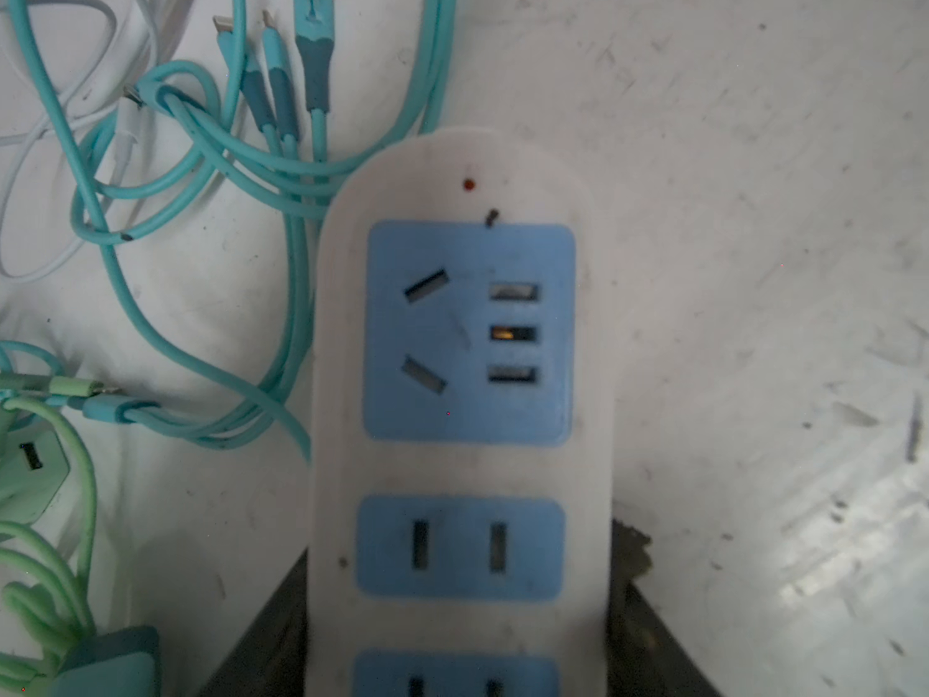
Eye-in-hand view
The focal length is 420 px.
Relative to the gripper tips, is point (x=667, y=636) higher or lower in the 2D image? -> Point (x=667, y=636) is lower in the 2D image.
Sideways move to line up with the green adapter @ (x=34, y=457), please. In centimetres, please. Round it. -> Should be 15 cm to the left.
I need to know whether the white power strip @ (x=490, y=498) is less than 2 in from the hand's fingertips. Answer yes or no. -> Yes
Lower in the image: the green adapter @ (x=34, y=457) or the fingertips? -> In the image, the fingertips appear lower than the green adapter @ (x=34, y=457).
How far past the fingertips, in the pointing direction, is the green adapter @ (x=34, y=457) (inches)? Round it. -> 2 in ahead.
